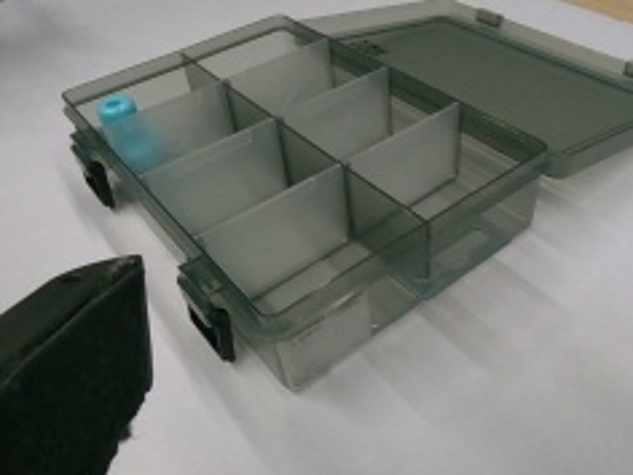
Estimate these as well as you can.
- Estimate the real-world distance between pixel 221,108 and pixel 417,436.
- Measured point to point, pixel 221,108 and pixel 417,436 are 18.6cm apart.
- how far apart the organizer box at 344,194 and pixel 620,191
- Between the organizer box at 344,194 and pixel 620,191, the distance is 12.9cm.
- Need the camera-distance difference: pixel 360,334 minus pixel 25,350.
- The range offset of pixel 360,334 beyond pixel 25,350 is 14.0cm.
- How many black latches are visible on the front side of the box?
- Two.
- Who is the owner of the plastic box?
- The photo does not show who owns the box, so I cannot tell.
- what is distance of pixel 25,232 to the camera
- In this image, the depth of pixel 25,232 is roughly 28.9cm.
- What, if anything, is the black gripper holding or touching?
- Nothing visible.
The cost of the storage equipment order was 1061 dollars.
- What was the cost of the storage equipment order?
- 1061 dollars.
